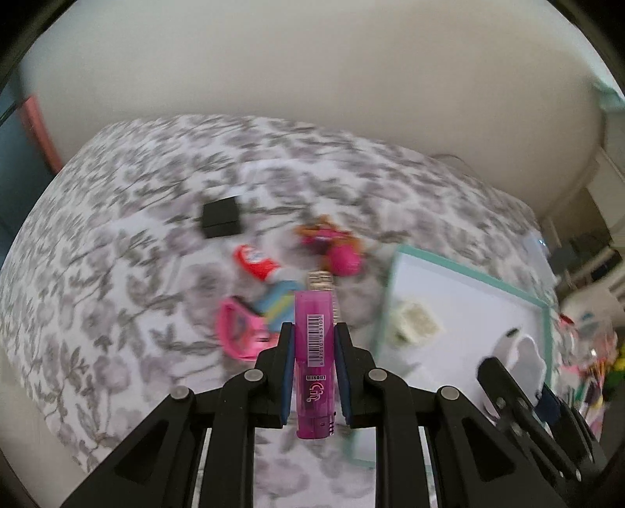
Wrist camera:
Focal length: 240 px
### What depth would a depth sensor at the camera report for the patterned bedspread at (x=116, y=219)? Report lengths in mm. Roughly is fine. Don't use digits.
Two hundred eighty-eight millimetres

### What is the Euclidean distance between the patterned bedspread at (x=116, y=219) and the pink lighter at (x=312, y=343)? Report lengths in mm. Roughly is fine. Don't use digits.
Three hundred seventy-nine millimetres

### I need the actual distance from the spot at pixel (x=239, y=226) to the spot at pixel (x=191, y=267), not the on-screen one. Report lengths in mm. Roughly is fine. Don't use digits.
Seventy-five millimetres

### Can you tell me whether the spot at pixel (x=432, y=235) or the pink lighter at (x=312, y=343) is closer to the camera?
The pink lighter at (x=312, y=343)

